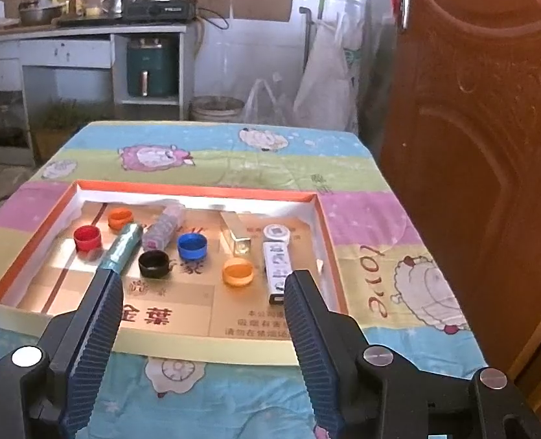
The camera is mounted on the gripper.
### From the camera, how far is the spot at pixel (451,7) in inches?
29.6

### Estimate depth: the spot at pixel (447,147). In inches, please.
33.3

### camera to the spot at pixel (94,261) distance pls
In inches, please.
14.7

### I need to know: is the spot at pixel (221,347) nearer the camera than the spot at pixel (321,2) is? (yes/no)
yes

